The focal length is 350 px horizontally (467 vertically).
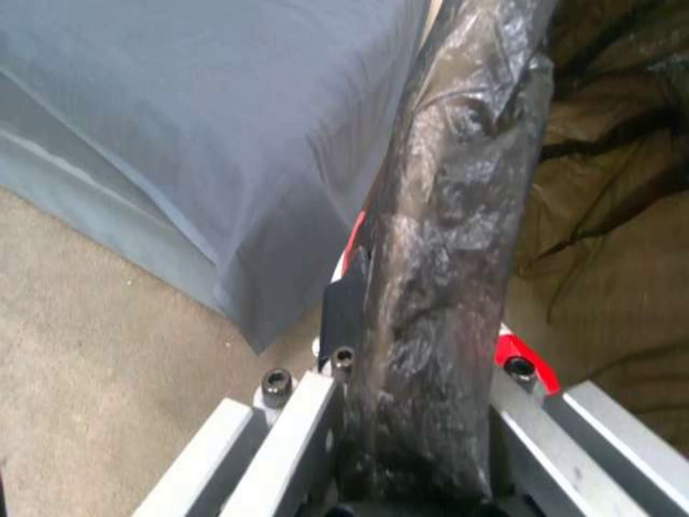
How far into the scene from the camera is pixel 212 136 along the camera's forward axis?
31.2cm

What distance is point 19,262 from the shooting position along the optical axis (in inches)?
22.20

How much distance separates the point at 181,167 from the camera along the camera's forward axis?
317 millimetres

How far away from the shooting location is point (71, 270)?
570 millimetres

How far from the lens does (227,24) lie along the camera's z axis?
1.307ft

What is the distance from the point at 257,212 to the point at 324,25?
22.7cm

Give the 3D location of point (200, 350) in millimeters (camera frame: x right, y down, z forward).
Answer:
(-217, 96, 529)

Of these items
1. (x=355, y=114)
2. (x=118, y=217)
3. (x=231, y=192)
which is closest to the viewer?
(x=231, y=192)

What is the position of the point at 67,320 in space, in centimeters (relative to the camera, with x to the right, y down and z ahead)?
(-41.7, 6.2, 52.3)

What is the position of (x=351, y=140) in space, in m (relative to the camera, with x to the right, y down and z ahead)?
(0.008, -0.107, 0.401)

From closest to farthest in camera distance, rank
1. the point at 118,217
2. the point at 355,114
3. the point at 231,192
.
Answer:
1. the point at 231,192
2. the point at 355,114
3. the point at 118,217

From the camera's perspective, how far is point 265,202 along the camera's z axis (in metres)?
0.317

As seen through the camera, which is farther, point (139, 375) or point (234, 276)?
point (139, 375)

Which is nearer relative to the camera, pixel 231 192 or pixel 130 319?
pixel 231 192

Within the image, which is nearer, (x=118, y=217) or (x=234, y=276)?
(x=234, y=276)

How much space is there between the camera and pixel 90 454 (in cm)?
43.7

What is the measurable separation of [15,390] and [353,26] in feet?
1.874

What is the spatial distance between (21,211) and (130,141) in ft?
1.577

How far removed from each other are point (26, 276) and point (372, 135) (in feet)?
1.863

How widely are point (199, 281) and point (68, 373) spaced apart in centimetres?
19.6

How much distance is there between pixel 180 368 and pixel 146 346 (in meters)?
0.062

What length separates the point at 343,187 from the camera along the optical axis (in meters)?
0.407

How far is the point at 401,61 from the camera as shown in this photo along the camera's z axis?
22.26 inches
